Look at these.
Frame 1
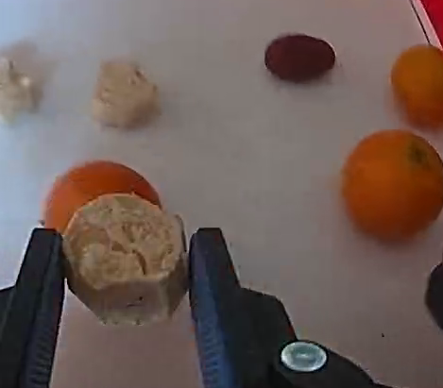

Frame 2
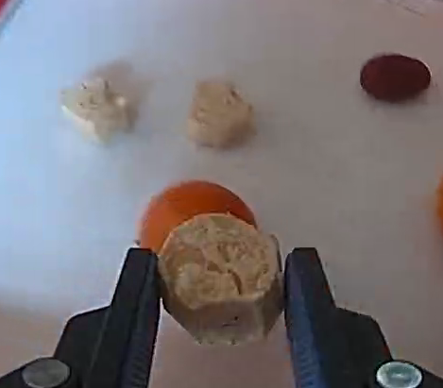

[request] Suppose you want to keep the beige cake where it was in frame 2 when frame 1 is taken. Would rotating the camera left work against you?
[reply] No
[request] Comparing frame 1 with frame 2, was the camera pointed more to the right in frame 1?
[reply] Yes
